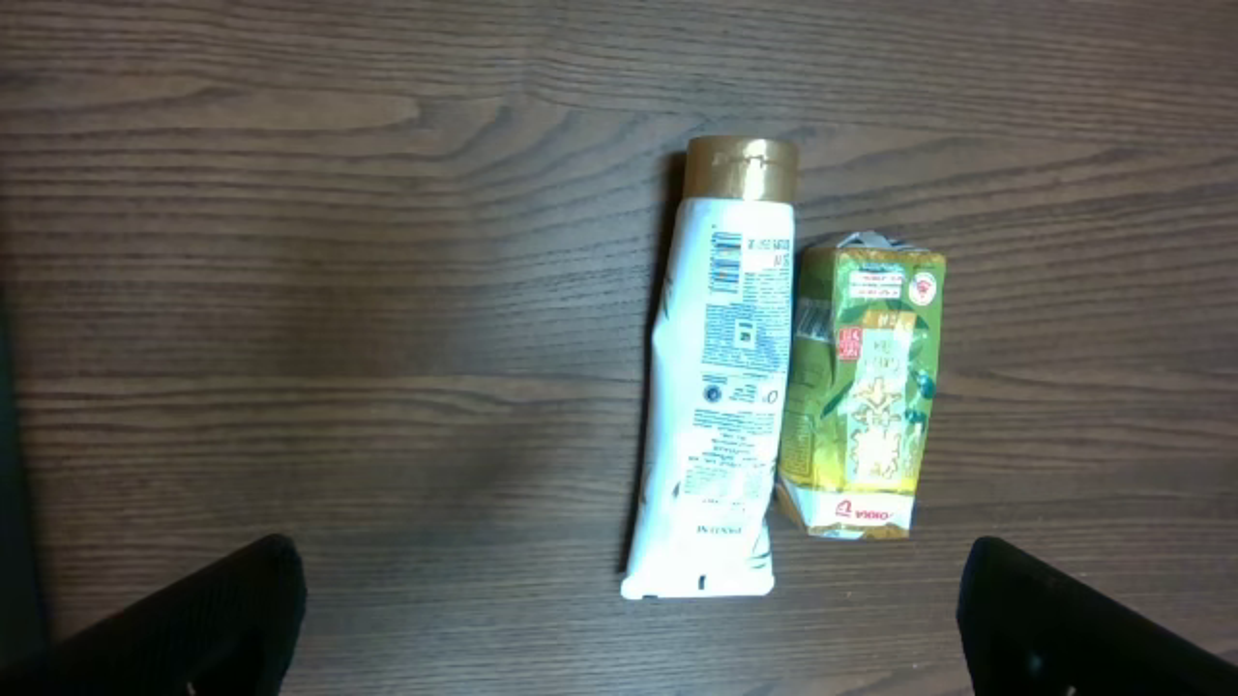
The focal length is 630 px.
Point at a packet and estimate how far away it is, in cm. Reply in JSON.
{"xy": [861, 389], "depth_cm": 26.0}
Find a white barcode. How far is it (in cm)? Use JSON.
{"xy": [728, 242], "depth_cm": 25.8}
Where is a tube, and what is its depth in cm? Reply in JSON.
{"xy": [699, 557], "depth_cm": 28.7}
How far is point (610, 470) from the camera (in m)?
0.298
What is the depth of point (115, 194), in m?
0.255
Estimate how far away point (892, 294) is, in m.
0.263
